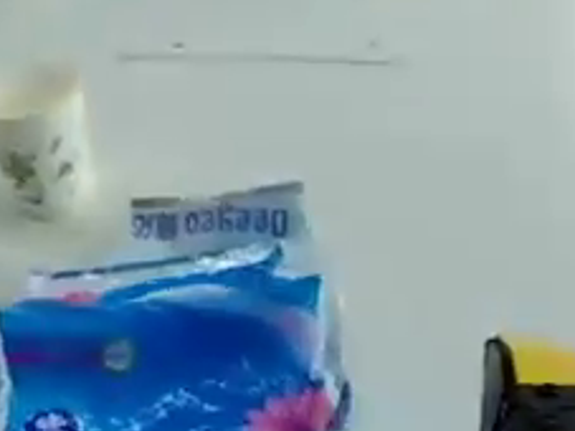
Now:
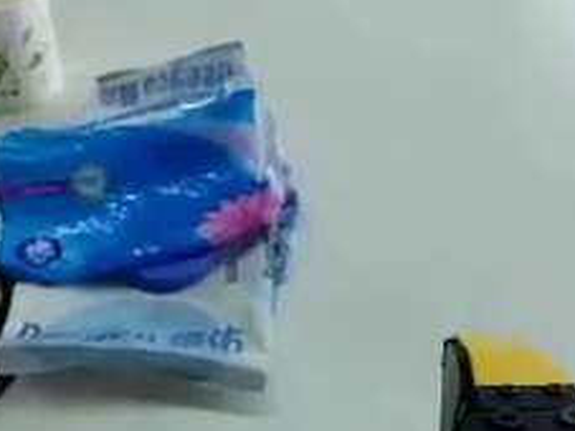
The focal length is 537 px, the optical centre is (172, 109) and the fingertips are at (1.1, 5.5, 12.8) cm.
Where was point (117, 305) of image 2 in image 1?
out of view
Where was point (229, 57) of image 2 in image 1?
[285, 201]
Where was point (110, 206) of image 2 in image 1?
[137, 391]
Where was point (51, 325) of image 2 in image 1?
out of view
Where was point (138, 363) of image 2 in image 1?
out of view
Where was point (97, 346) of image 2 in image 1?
out of view
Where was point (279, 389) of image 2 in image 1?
out of view
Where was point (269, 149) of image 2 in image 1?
[326, 339]
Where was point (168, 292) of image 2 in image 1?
out of view
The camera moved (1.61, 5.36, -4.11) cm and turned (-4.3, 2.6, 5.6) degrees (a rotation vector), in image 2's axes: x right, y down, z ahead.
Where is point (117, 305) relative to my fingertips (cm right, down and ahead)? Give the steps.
Match in image 1: out of view, so can't triangulate
Depth ≈ 21.3 cm
Right of the camera ≈ -2.3 cm
Down from the camera ≈ 8.2 cm
From the fingertips = (right, down, depth) − fingertips = (-2.3, 8.2, 21.3) − (1.1, 5.5, 12.8) = (-3.4, 2.7, 8.5) cm
If I closed now, would that point be between the fingertips? no
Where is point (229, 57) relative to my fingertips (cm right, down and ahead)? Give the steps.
Match in image 1: (285, 201)
Lens distortion: small
Corrected for the turn = (285, 201) rotated by (4.3, -2.6, -5.6) degrees = (265, 149)
Shift in y = 149 − 57 = 92 px
Pixels from centre = 149 − 109 = 40 px
Depth = (focal length × move down − pixels from centre × move ahead) ÷ shift = (537 × 5.36 − 40 × (-4.11)) ÷ 92 = (2878.32 − (-164.4)) ÷ 92 = 3042.72 ÷ 92 = 33.1 cm
Right of the camera = (x − centre x) × depth ÷ focal length = (229 − 172) × 33.1 ÷ 537 = 3.5 cm
Down from the camera = (y − centre y) × depth ÷ focal length = (57 − 109) × 33.1 ÷ 537 = -3.2 cm
From the fingertips = (right, down, depth) − fingertips = (3.5, -3.2, 33.1) − (1.1, 5.5, 12.8) = (2.4, -8.7, 20.3) cm
If I closed now, would that point be between the fingertips? no
